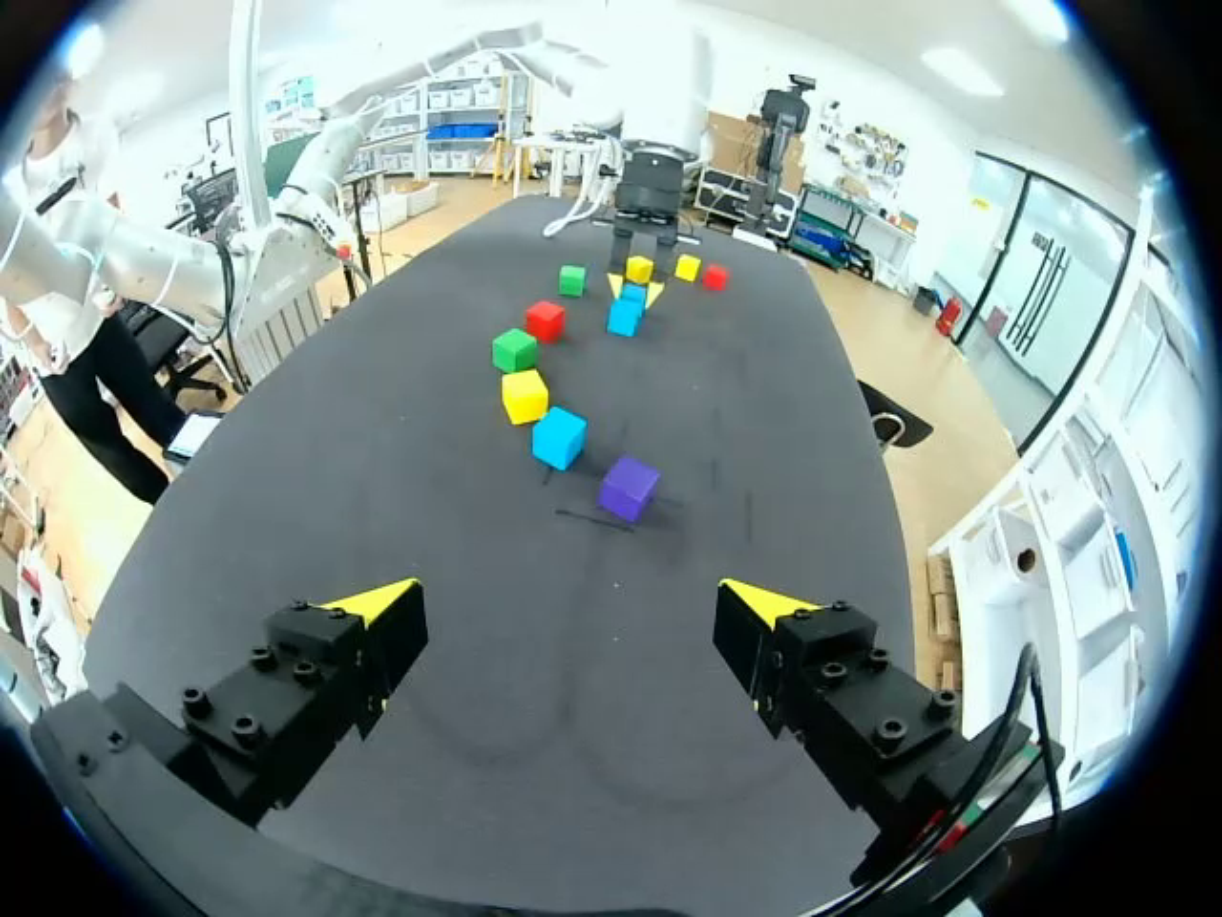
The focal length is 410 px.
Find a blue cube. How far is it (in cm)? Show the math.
Location: (558, 440)
Opposite edges: (545, 463), (570, 413)
Size in the image = sqrt((570 - 545)^2 + (463 - 413)^2) = 56 px
Physical size: about 4.2 cm
Distance = focal length * physical size / size in the image = 410 * 4.2 / 56 = 30.8 cm
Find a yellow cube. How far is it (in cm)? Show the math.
Location: (524, 392)
Opposite edges: (521, 373), (529, 420)
Size in the image = sqrt((529 - 521)^2 + (420 - 373)^2) = 48 px
Physical size: about 3.9 cm
Distance = focal length * physical size / size in the image = 410 * 3.9 / 48 = 33.3 cm
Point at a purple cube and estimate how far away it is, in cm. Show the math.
Location: (631, 482)
Opposite edges: (615, 512), (639, 462)
Size in the image = sqrt((639 - 615)^2 + (512 - 462)^2) = 55 px
Physical size: about 3.8 cm
Distance = focal length * physical size / size in the image = 410 * 3.8 / 55 = 28.3 cm
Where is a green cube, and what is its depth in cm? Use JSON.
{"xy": [516, 348], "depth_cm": 36.0}
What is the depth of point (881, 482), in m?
0.33
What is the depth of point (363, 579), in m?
0.23
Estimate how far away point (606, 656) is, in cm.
21.8
